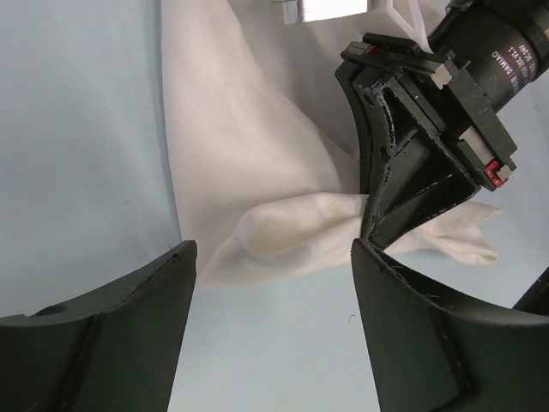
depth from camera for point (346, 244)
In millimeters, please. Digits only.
229
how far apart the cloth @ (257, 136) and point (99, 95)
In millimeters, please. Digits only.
90
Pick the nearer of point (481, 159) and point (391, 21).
point (391, 21)
